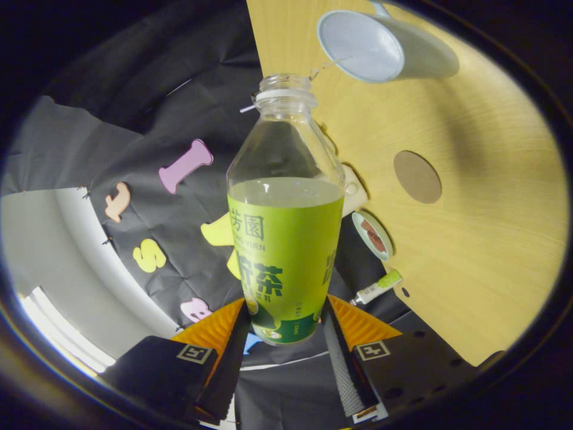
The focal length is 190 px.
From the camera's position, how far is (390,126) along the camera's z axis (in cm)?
24.9

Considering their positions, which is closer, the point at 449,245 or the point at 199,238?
the point at 449,245

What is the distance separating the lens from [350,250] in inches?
30.11

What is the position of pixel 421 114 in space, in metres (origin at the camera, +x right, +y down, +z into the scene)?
(0.171, -0.148, 0.161)

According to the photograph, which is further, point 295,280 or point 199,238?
point 199,238

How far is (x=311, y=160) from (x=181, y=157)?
0.903m

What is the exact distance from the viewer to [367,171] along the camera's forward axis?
470mm

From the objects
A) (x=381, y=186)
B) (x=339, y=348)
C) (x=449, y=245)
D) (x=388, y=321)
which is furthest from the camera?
(x=388, y=321)

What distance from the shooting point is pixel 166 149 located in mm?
762

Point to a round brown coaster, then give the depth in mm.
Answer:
[417, 177], 271 mm

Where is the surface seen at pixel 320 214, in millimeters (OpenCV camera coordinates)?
(15, 0, 81)

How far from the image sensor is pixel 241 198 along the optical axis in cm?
8.0

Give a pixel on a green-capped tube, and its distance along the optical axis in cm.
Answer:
[378, 287], 53.5 cm

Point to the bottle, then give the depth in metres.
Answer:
[284, 238], 0.081 metres

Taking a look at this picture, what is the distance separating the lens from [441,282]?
34.1 cm

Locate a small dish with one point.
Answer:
[374, 236]

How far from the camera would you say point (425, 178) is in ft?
0.812

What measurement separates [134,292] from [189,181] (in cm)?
116.9

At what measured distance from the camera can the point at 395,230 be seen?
50.7cm

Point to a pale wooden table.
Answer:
(472, 251)

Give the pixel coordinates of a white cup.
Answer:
(386,45)

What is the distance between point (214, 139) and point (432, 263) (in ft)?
3.089

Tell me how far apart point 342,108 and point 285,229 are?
39.6cm
